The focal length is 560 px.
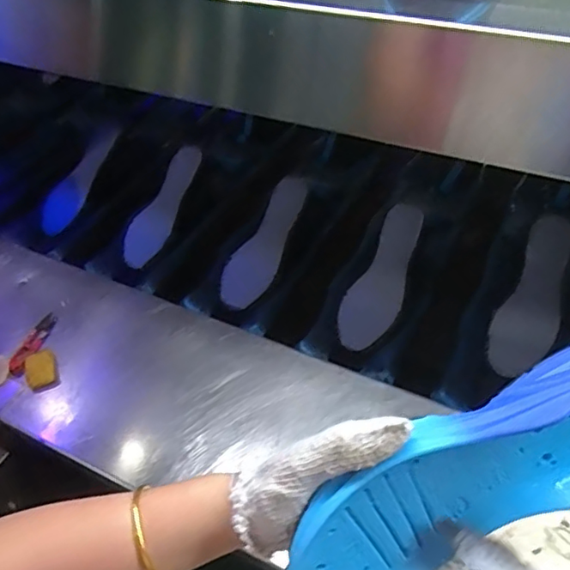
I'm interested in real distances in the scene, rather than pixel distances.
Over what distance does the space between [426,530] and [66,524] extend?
0.220m

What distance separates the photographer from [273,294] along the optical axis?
832 mm

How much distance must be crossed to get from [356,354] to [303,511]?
18.38 inches

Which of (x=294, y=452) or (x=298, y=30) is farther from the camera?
(x=298, y=30)

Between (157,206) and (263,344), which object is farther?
(157,206)

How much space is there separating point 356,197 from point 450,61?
12.20 inches

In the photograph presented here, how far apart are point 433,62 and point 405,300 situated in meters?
0.328

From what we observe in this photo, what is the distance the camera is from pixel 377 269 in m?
0.795

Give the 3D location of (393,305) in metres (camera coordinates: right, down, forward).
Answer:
(0.150, 0.028, 0.769)

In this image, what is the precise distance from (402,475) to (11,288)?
2.370 feet

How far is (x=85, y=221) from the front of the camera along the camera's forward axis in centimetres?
100.5

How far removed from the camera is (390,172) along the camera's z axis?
1.048m

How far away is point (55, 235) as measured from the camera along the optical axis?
100.7 centimetres

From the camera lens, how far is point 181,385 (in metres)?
0.694

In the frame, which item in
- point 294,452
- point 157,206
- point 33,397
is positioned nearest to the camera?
point 294,452

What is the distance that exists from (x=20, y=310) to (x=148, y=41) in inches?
18.72

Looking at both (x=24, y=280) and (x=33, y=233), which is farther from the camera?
(x=33, y=233)

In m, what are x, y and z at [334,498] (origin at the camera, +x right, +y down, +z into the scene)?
(0.027, 0.116, 0.301)

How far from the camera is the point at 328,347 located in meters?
0.778

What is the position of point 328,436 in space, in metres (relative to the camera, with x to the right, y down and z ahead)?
(0.024, 0.083, 0.304)

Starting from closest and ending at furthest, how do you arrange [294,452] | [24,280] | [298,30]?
[294,452]
[298,30]
[24,280]

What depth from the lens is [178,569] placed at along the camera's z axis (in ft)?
1.149

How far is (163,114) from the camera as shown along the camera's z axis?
45.88 inches
